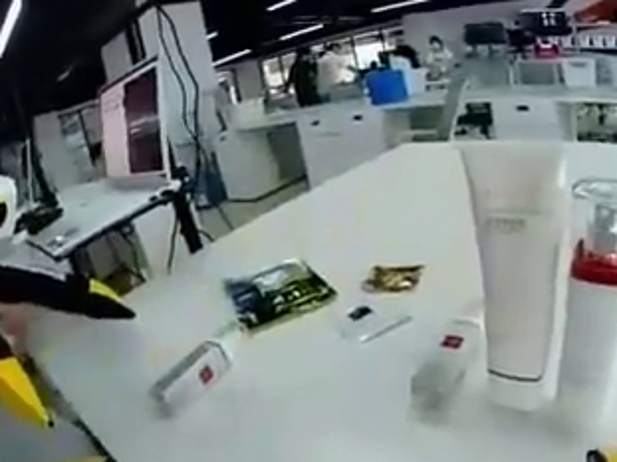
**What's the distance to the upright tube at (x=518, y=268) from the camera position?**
22.2 centimetres.

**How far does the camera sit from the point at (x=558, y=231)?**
20.4 centimetres.

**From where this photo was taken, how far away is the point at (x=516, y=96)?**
219.8 centimetres.

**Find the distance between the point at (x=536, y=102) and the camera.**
207.9 centimetres.

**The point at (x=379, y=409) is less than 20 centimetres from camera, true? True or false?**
False.

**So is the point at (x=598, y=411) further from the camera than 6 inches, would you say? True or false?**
True.

